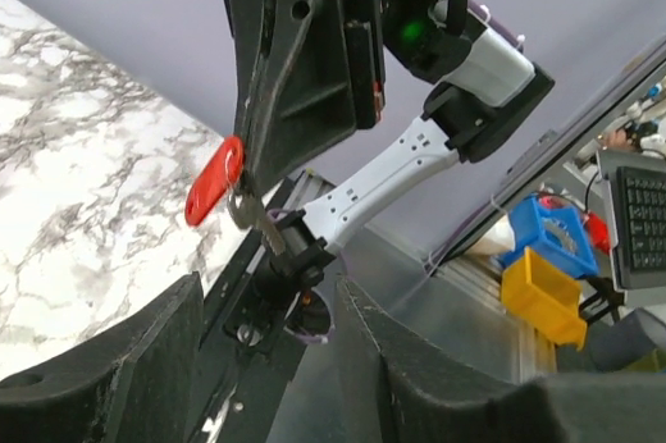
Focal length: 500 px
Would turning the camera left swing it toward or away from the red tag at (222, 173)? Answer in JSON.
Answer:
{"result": "toward"}
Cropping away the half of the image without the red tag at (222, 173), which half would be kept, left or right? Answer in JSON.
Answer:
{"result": "left"}
